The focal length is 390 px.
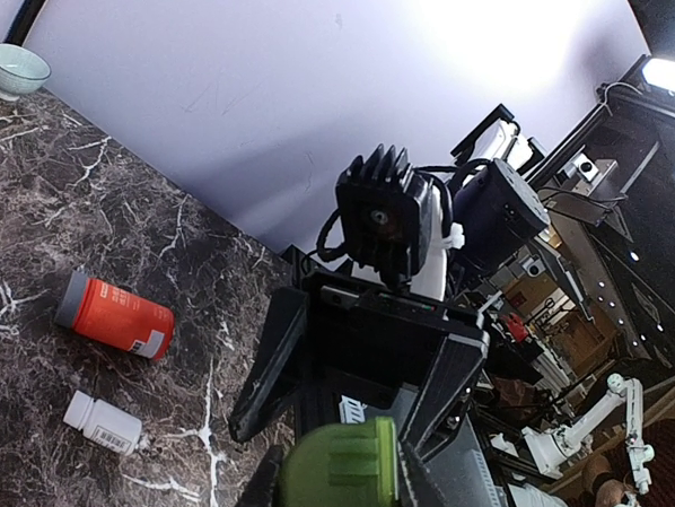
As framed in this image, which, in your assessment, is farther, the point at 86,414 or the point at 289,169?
the point at 289,169

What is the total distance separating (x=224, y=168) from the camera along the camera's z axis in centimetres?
69.2

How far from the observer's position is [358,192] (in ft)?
0.478

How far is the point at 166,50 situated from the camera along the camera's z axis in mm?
571

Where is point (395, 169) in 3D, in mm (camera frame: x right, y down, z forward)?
(21, -31, 139)

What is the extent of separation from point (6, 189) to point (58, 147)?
0.142m

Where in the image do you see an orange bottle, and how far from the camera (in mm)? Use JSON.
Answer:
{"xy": [115, 317], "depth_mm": 295}

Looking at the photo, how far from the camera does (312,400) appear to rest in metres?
0.479

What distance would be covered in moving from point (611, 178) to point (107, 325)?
0.871 metres

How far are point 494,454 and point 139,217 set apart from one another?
0.828m

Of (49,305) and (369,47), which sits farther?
(369,47)

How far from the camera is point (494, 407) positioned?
2.964 metres

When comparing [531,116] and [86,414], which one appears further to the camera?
[531,116]

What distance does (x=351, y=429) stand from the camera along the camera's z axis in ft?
0.250

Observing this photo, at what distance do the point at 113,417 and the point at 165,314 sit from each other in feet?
0.382

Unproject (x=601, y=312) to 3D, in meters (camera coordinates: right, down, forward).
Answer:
(3.581, 0.791, 4.389)

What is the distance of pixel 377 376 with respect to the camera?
0.676ft

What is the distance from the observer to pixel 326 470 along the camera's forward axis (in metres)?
0.070

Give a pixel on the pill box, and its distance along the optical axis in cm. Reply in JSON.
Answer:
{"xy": [339, 470], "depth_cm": 6.9}
